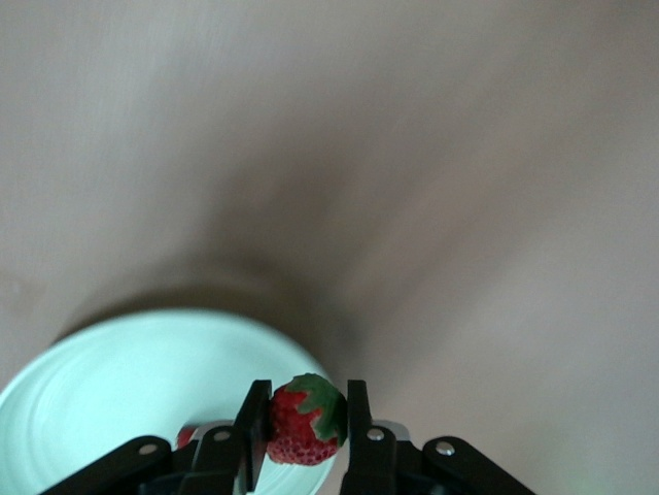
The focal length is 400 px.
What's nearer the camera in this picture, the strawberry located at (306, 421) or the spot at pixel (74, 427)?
The strawberry located at (306, 421).
